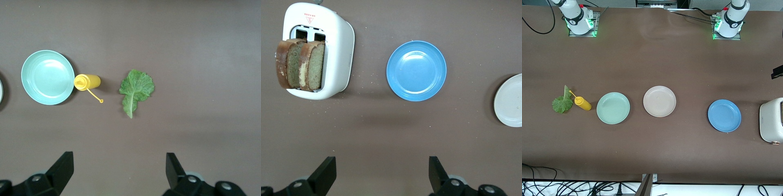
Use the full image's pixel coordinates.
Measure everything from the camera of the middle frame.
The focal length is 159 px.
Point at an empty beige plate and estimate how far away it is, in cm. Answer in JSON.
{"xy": [510, 100], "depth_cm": 57.3}
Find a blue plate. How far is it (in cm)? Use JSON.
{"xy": [417, 70], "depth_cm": 53.7}
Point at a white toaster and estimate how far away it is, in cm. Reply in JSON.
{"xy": [338, 41], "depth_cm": 37.4}
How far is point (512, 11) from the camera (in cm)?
50.9
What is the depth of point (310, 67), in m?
0.322
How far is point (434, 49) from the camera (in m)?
0.506
